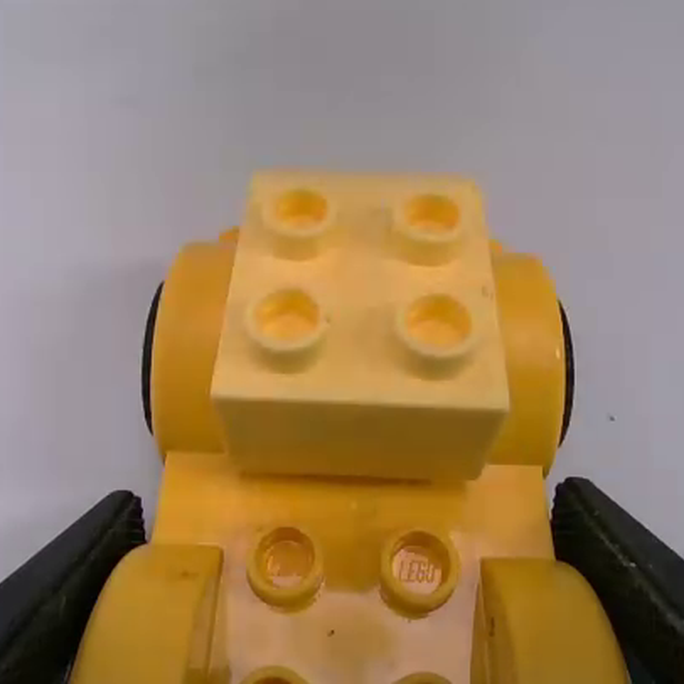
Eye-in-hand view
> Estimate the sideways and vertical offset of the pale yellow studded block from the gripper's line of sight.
Right 0.1 in, up 1.3 in
